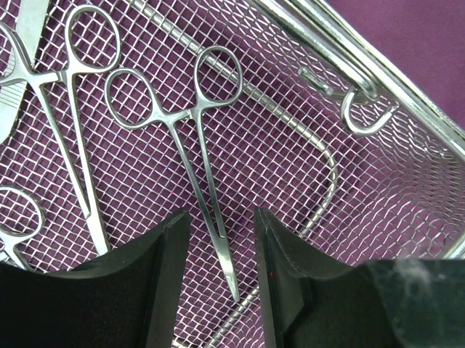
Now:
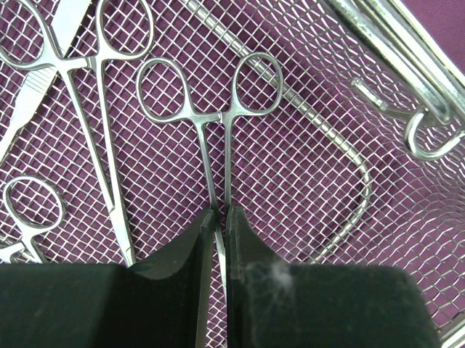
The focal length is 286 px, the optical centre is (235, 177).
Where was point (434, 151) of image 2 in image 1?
[370, 126]
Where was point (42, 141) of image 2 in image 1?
[16, 151]
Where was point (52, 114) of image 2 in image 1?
[24, 125]
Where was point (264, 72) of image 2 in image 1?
[222, 69]
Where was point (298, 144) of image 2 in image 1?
[263, 135]
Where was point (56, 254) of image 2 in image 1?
[40, 261]
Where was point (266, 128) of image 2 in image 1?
[230, 122]
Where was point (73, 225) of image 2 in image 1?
[53, 231]
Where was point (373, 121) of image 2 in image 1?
[331, 107]
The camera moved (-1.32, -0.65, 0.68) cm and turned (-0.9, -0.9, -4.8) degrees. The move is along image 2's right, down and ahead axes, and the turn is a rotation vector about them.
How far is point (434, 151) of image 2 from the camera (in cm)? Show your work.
In image 1: (370, 126)
Lens distortion: small
With the camera's turn undone = (370, 126) rotated by (0.9, 0.9, 4.8) degrees = (380, 133)
Shift in x = 380 - 434 = -54 px
Pixels from centre = 380 - 235 = 145 px
Depth = (focal length × move right - pixels from centre × move ahead) / shift = (286 × (-1.32) - 145 × 0.68) / (-54) = (-377.52 - 98.6) / (-54) = -476.12 / (-54) = 8.8 cm
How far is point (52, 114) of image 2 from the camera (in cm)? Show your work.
In image 1: (24, 125)
Lens distortion: small
With the camera's turn undone = (24, 125) rotated by (0.9, 0.9, 4.8) degrees = (35, 104)
Shift in x = 35 - 52 = -17 px
Pixels from centre = 35 - 235 = -200 px
Depth = (focal length × move right - pixels from centre × move ahead) / shift = (286 × (-1.32) - (-200) × 0.68) / (-17) = (-377.52 - (-136)) / (-17) = -241.52 / (-17) = 14.2 cm
